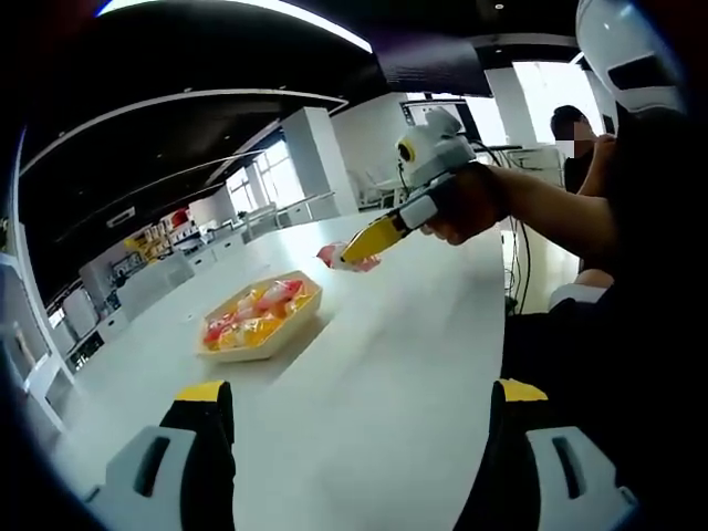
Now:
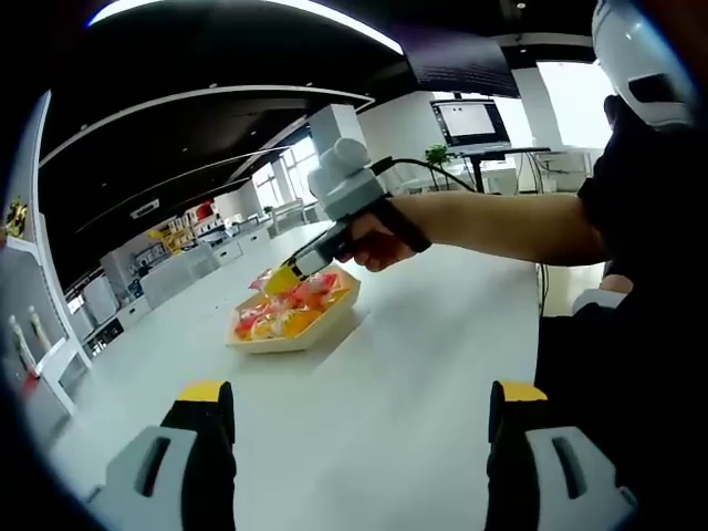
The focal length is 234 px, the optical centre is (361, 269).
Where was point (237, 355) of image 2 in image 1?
[205, 365]
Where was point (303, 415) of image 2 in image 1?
[268, 423]
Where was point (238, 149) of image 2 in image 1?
[212, 154]
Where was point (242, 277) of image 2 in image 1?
[217, 284]
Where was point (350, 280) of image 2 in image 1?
[313, 286]
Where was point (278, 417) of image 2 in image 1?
[245, 426]
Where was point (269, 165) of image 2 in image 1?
[243, 170]
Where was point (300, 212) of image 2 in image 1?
[273, 217]
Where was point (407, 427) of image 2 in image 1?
[368, 435]
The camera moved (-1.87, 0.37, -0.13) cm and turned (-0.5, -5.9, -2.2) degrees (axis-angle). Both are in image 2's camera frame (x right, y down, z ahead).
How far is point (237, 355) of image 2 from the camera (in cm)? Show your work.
Same point in image 1: (205, 365)
Lens distortion: too large to triangulate
Estimated depth ≈ 27.7 cm
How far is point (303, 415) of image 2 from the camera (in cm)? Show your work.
Same point in image 1: (268, 423)
Lens distortion: too large to triangulate
Estimated depth ≈ 16.8 cm
